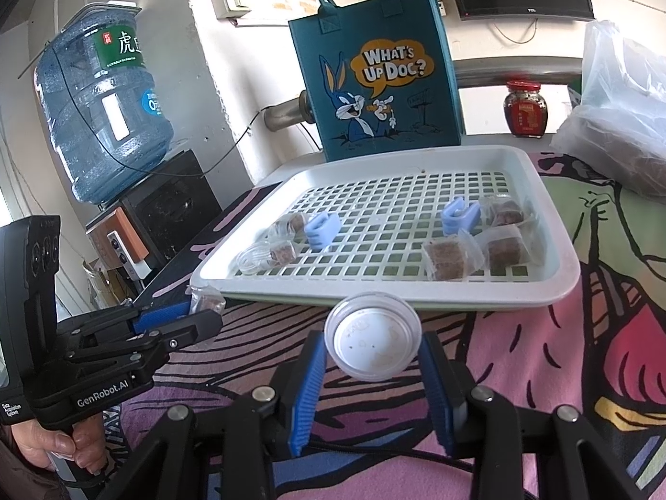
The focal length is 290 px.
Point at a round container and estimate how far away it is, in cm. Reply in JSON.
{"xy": [372, 332], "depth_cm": 12.7}
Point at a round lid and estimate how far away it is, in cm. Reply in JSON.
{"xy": [526, 86], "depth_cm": 38.2}
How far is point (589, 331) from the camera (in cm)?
14.1
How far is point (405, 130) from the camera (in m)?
0.47
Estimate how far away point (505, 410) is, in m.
0.07
